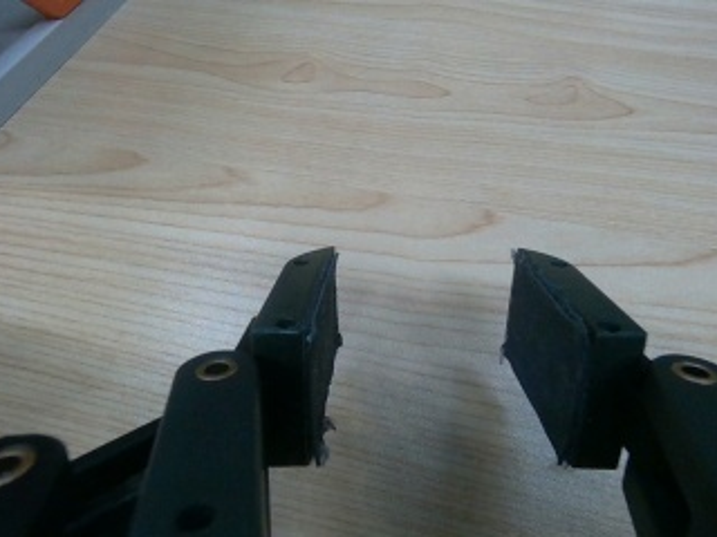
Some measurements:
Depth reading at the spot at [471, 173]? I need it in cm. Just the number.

16.0

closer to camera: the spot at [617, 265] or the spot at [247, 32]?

spot at [617, 265]

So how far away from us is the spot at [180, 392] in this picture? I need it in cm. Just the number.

6.5

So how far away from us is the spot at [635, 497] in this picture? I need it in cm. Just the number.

6.7

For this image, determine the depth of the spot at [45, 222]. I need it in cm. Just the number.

15.2

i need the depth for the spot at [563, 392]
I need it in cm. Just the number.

7.6

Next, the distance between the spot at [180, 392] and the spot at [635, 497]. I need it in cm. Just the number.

6.5

